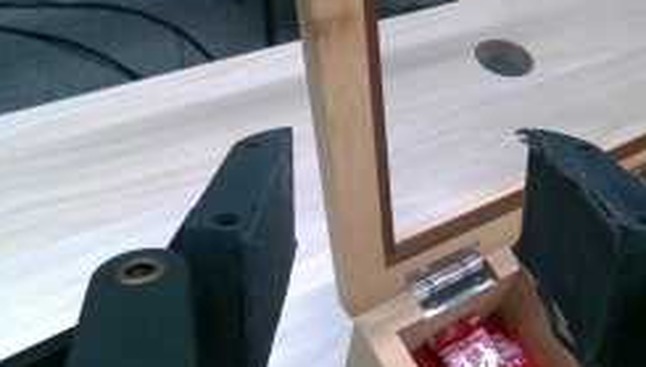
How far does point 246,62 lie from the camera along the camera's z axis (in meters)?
0.446

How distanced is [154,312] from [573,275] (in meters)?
0.063

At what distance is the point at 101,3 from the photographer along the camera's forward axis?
5.059ft

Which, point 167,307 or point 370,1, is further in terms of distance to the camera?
point 370,1

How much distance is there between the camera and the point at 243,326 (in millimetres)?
77

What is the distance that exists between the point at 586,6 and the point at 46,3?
1.592 meters

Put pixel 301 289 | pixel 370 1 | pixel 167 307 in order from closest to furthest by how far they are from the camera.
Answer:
pixel 167 307 → pixel 370 1 → pixel 301 289

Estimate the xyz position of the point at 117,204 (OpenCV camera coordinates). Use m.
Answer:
(-0.123, 0.012, 0.355)

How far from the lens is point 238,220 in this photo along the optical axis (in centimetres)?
7.6

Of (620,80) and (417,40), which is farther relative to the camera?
(620,80)

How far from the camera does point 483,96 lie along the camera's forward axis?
0.225 metres

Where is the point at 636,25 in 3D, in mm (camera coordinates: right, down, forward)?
(147, -74, 253)

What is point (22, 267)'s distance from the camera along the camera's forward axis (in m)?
0.326

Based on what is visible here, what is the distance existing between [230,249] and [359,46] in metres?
0.121

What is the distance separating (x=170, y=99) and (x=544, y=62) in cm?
27.3

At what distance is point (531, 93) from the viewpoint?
0.783 feet

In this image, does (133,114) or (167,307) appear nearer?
(167,307)

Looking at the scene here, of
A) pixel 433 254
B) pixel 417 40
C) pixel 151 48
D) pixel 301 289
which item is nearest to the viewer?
pixel 417 40

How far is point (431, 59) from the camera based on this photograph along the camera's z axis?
20.5 cm

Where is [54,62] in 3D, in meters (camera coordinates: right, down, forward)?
(-0.634, -0.289, 1.384)

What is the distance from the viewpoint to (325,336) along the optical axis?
30.8 cm

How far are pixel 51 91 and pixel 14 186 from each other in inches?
42.13

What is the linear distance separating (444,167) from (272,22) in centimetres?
104.0
